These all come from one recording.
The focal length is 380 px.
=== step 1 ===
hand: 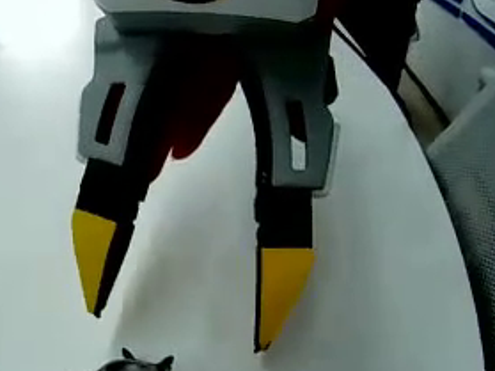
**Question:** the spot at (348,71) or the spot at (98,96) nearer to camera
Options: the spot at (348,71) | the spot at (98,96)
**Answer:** the spot at (98,96)

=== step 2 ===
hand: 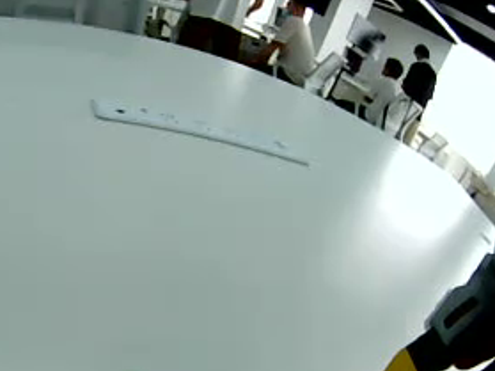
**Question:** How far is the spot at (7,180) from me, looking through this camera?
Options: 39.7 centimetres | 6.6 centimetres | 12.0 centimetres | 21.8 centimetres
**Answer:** 21.8 centimetres

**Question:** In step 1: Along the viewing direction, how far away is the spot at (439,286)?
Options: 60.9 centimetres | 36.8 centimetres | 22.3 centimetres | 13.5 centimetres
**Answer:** 22.3 centimetres

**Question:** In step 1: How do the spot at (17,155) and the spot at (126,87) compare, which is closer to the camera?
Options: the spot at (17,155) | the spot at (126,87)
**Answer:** the spot at (126,87)

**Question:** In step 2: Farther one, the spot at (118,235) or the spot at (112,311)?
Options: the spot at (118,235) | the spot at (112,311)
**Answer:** the spot at (118,235)

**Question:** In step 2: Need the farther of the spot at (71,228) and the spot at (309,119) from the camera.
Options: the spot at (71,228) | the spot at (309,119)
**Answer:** the spot at (309,119)

